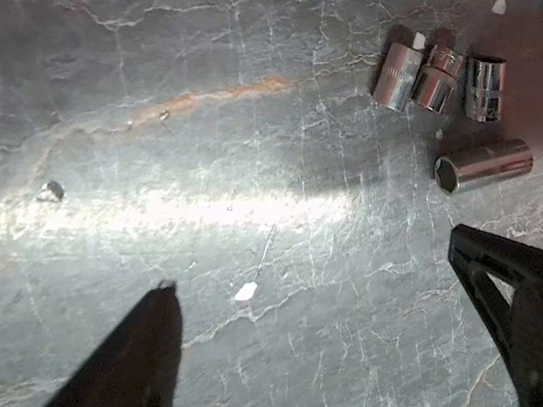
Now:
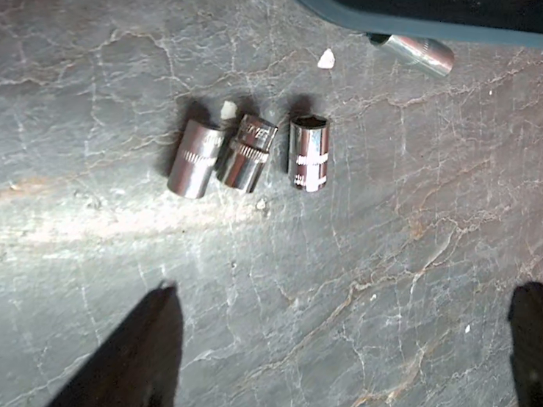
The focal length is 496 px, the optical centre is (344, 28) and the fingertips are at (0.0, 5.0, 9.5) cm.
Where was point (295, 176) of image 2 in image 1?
[470, 109]
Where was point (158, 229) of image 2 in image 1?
[360, 140]
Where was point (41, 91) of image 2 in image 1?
[287, 3]
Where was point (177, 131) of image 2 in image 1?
[380, 54]
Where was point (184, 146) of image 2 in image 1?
[388, 64]
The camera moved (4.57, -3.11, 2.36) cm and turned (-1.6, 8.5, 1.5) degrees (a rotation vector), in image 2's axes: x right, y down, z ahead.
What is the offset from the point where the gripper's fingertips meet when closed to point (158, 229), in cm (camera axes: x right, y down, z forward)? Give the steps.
In image 1: (360, 140)
Lens distortion: small
Without the rotation = (360, 140) rotated by (1.6, -8.5, -1.5) degrees = (289, 127)
Shift in x = 289 - 158 = 131 px
Pixels from centre = 289 - 344 = -55 px
Depth = (focal length · move right - pixels from centre · move ahead) / shift = (496 · 4.57 - (-55) · 2.36) / 131 = (2266.72 - (-129.8)) / 131 = 2396.52 / 131 = 18.3 cm
Right of the camera ≈ -6.9 cm
Down from the camera ≈ 6.9 cm
From the fingertips = (right, down, depth) - fingertips = (-6.9, 6.9, 18.3) - (0.0, 5.0, 9.5) = (-6.9, 1.9, 8.8) cm
Between the fingers? no
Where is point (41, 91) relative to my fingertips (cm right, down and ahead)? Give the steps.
In image 1: (287, 3)
Lens distortion: small
Without the rotation = (287, 3) rotated by (1.6, -8.5, -1.5) degrees = (210, -9)
Shift in x = 210 - 41 = 169 px
Pixels from centre = 210 - 344 = -134 px
Depth = (focal length · move right - pixels from centre · move ahead) / shift = (496 · 4.57 - (-134) · 2.36) / 169 = (2266.72 - (-316.24)) / 169 = 2582.96 / 169 = 15.3 cm
Right of the camera ≈ -9.4 cm
Down from the camera ≈ 1.8 cm
From the fingertips = (right, down, depth) - fingertips = (-9.4, 1.8, 15.3) - (0.0, 5.0, 9.5) = (-9.4, -3.2, 5.8) cm
Between the fingers? no
